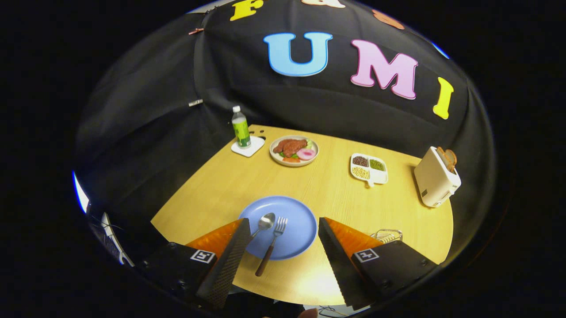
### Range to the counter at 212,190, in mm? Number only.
456

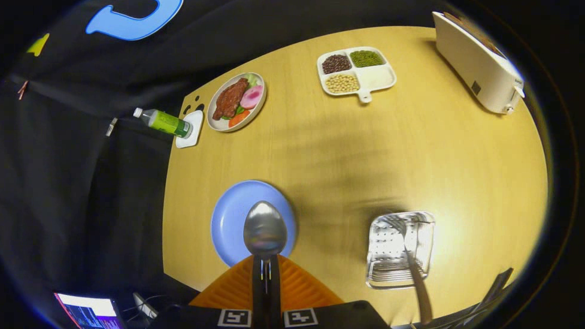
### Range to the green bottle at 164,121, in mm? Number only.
495

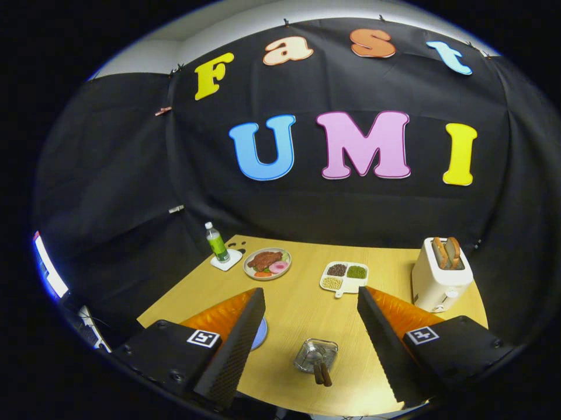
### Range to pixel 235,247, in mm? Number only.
991

